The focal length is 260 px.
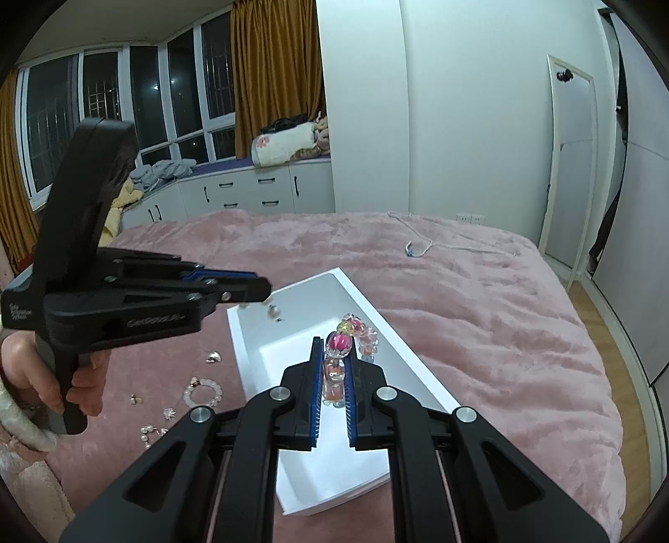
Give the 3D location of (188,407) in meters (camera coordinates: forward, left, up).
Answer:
(0.310, 0.223, -0.199)

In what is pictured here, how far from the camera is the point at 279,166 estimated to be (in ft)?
5.109

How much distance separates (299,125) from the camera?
1433 mm

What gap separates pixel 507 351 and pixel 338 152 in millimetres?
1118

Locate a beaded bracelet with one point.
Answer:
(356, 330)

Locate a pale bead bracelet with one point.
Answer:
[204,393]

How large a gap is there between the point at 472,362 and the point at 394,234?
15.81 inches

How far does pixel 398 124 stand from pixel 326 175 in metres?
0.628

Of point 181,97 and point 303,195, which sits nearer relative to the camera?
point 303,195

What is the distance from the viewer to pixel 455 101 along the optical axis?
0.897 meters

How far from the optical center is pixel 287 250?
638 mm

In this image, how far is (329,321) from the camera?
0.446 m

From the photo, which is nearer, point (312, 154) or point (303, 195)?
point (312, 154)

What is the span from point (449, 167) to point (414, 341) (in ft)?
3.482

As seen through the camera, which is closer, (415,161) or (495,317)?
(495,317)

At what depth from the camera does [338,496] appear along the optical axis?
0.154 m

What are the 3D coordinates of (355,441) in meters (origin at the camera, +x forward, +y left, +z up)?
(0.062, -0.006, -0.046)

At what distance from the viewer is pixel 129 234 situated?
2.939 ft

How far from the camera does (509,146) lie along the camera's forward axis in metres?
0.945
